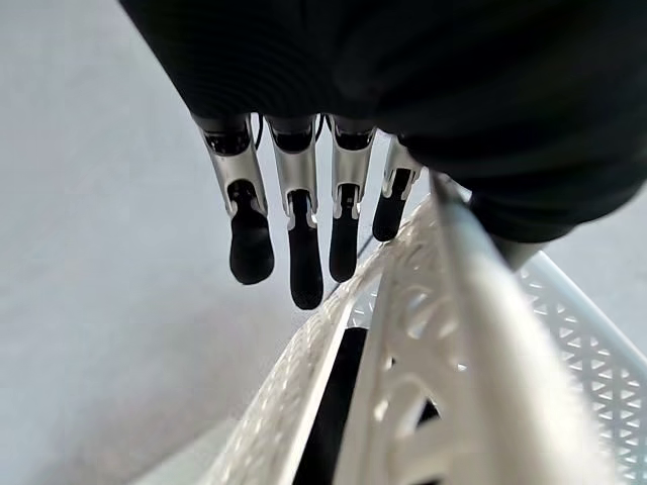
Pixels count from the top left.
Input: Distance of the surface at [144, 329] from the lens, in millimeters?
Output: ~482mm
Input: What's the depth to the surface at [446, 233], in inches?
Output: ~3.2in
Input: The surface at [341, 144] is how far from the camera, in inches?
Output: ~4.8in
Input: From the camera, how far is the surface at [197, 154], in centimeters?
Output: ~57.1cm
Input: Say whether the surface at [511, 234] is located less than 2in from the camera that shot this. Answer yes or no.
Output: no
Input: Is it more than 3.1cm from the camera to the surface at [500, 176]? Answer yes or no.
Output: yes
